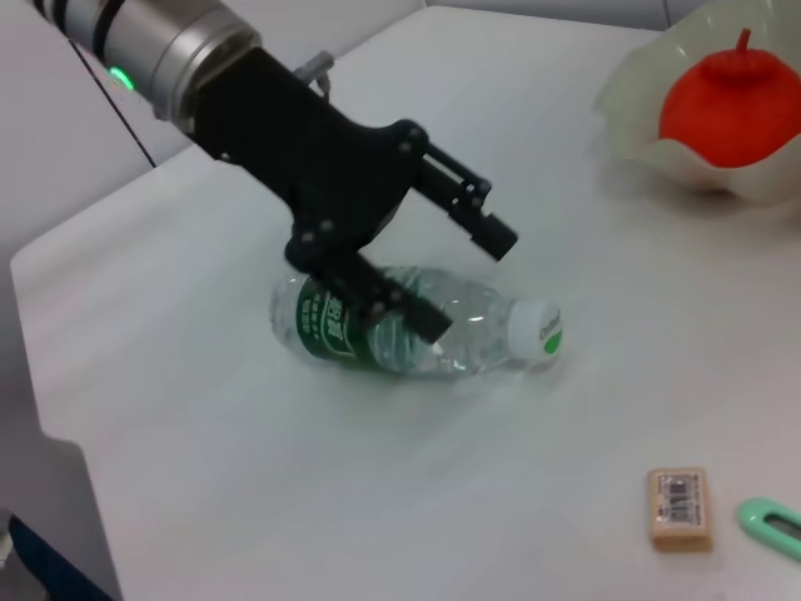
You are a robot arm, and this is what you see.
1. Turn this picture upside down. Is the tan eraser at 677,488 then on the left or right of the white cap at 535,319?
Left.
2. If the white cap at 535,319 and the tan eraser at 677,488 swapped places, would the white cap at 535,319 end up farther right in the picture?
Yes.
